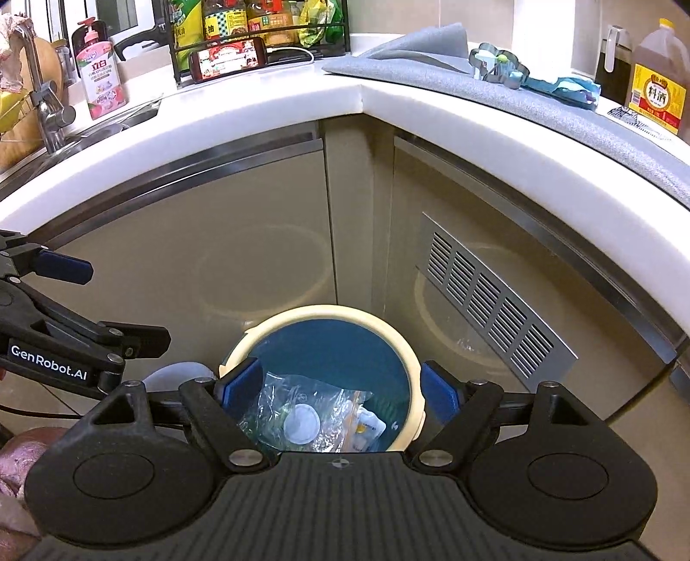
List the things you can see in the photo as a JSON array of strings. ["robot gripper", "second robot gripper at the left edge", "round bin with a cream rim", "clear plastic packaging", "white countertop", "beige cabinets", "vent grille", "grey mat", "faucet", "sink", "pink pump bottle", "black rack with bottles and packets", "phone", "large jug with a yellow and red label"]
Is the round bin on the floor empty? No, it has plastic packaging inside.
What distance separates the white L-shaped counter at pixel <242, 116> from the camera? Report lengths in metres. A rough figure will do. 0.29 m
distance camera the phone at pixel <228, 58>
Report lengths in metres. A rough figure will do. 0.53 m
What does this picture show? A kitchen corner with a white countertop above beige cabinets, where a black robot gripper is positioned in front of a round bin holding plastic packaging.
Say which is more distant from the camera: the grey mat at pixel <431, 52> or the bagged trash at pixel <311, 418>. The bagged trash
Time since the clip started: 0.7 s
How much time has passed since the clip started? 0.7 seconds have passed since the clip started.
